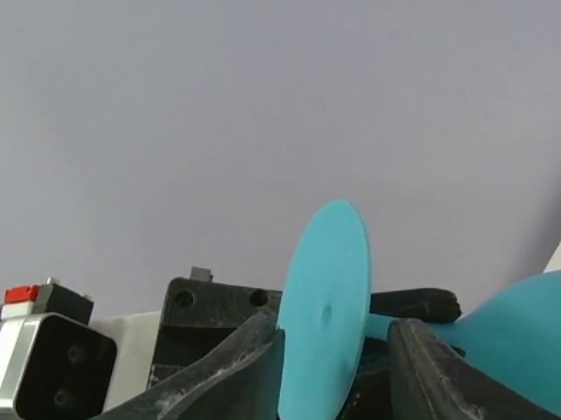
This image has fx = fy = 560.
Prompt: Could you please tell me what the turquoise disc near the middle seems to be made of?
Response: It seems to be made of smooth plastic.

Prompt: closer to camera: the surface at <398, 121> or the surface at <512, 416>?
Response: The surface at <512, 416>

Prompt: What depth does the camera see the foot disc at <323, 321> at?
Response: 163 mm

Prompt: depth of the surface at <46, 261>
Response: 571 mm

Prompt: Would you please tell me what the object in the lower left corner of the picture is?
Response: A black, boxy device with a red part on top

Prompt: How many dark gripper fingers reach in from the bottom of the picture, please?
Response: Two gripper fingers

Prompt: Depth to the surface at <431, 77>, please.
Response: 607 mm

